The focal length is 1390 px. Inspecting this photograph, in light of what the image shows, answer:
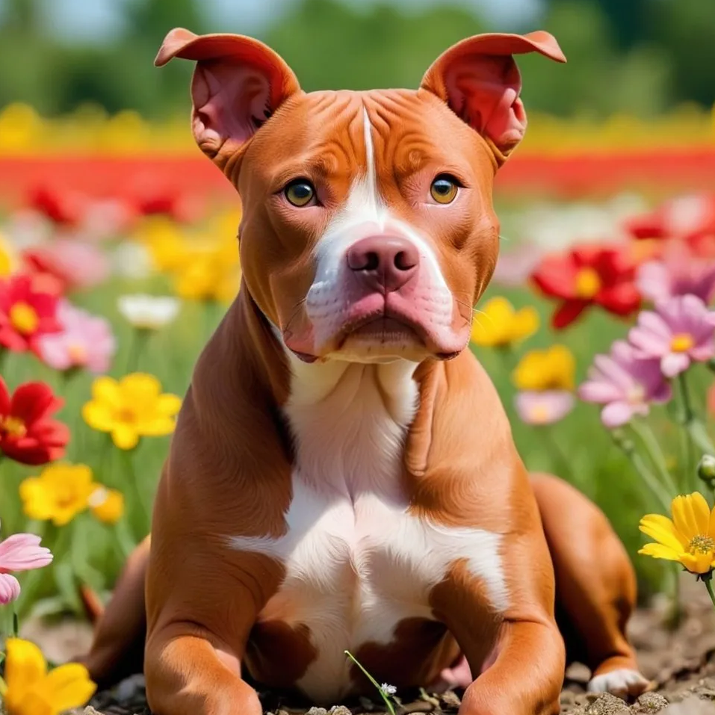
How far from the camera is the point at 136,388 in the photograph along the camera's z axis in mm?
4403

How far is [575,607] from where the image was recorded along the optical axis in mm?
3895

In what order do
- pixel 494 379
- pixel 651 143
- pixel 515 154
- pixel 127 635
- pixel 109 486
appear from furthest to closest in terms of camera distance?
pixel 651 143 > pixel 515 154 > pixel 494 379 > pixel 109 486 > pixel 127 635

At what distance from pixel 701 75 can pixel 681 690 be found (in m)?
37.6

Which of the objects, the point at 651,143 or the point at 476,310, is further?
the point at 651,143

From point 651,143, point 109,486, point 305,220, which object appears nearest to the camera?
point 305,220

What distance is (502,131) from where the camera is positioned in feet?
11.9

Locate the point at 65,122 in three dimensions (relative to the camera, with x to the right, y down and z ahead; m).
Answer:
(-6.21, -5.00, 29.49)

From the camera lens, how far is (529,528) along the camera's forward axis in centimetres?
351

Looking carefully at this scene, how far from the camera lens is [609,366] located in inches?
166

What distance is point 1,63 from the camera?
35461mm

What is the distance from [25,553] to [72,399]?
2.94m

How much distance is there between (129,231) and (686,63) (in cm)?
3456

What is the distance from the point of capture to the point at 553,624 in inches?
135

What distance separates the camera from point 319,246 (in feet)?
10.3

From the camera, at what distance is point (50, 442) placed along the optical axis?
146 inches

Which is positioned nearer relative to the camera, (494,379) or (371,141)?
(371,141)

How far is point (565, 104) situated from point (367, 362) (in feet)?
98.6

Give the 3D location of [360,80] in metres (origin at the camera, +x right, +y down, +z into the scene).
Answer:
(0.06, -5.87, 29.38)

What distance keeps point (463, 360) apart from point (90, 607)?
153cm

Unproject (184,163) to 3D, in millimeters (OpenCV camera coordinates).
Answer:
(-1775, -1982, 14209)

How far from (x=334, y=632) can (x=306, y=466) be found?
43 centimetres

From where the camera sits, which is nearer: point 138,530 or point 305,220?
point 305,220
